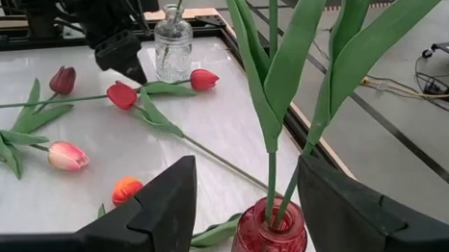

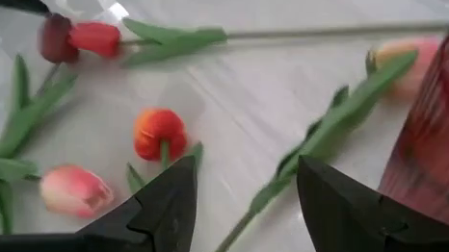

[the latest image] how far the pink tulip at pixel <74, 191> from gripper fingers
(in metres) 0.128 metres
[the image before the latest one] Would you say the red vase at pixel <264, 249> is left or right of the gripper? right
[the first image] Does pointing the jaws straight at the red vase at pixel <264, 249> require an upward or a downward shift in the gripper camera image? down
